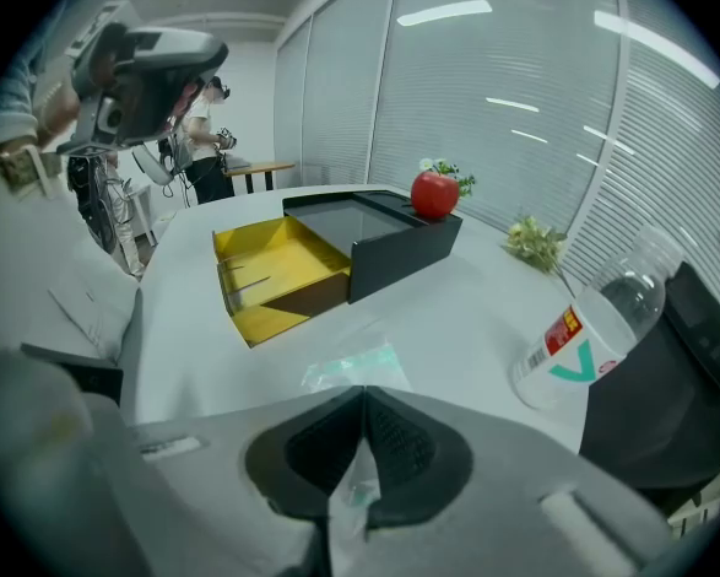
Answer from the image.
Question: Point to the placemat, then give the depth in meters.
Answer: not visible

Question: What is the Euclidean distance between pixel (313, 170) and pixel (301, 145)? In meters, please. Leave out the unit.
Answer: 0.38

Question: what depth is the red apple at
In meters, please. Leave out the unit.
Answer: 0.25

